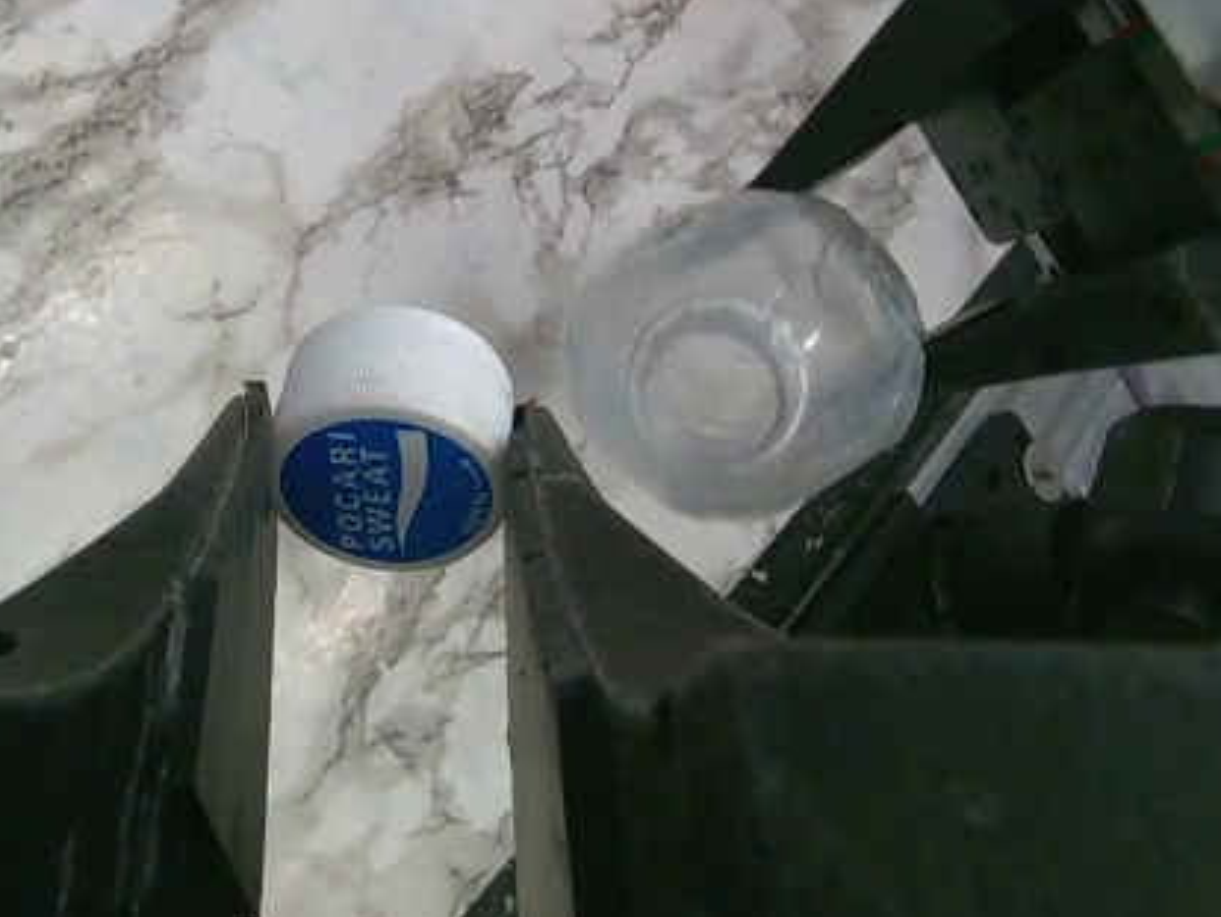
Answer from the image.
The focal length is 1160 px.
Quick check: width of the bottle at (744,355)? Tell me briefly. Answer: Just about 7.3 cm.
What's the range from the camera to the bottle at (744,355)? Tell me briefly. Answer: Roughly 22.0 cm from the viewpoint.
